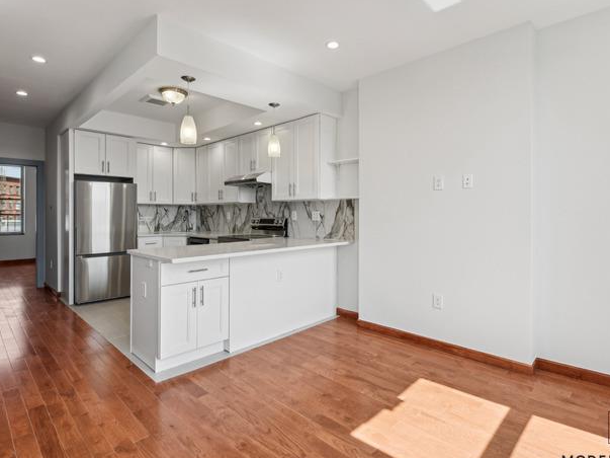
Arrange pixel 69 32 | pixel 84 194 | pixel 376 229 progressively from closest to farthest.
1. pixel 69 32
2. pixel 376 229
3. pixel 84 194

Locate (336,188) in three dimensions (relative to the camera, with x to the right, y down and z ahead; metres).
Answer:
(0.37, -0.48, 4.23)

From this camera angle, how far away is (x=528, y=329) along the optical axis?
274 cm

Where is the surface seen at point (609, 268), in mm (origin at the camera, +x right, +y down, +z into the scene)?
(2159, 273, 2545)

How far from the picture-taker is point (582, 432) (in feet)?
6.60

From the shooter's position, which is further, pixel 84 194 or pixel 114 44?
pixel 84 194

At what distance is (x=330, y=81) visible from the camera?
12.6 ft

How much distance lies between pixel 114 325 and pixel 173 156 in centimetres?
301

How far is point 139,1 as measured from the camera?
2.41 metres

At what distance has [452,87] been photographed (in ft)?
10.1

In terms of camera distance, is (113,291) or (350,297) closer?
(350,297)

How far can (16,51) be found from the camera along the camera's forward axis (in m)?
3.17

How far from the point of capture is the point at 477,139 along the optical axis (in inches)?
116

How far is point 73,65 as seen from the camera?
3444 mm

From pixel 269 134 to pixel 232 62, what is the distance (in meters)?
1.60

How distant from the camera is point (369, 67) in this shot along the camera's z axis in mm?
3493

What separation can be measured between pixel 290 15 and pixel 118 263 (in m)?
4.07

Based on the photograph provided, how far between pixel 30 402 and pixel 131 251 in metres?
1.15

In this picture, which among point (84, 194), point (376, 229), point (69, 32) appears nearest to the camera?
point (69, 32)

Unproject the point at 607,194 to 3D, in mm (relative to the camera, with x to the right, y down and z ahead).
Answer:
(2146, -250, 2530)

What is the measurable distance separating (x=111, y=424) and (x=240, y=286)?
134 cm

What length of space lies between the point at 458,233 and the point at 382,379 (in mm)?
1372

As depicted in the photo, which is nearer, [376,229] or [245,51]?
[245,51]
